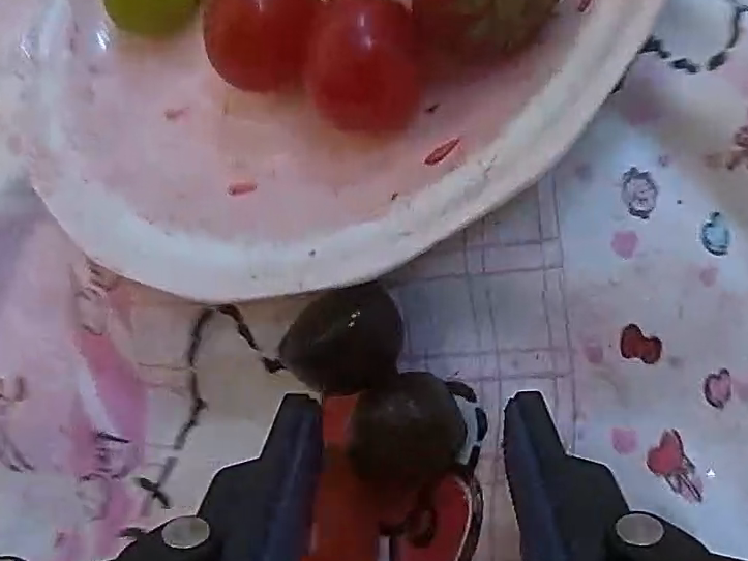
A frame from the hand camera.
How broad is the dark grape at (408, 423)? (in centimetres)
2.5 centimetres.
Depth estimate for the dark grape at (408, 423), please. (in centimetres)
12.6 centimetres.
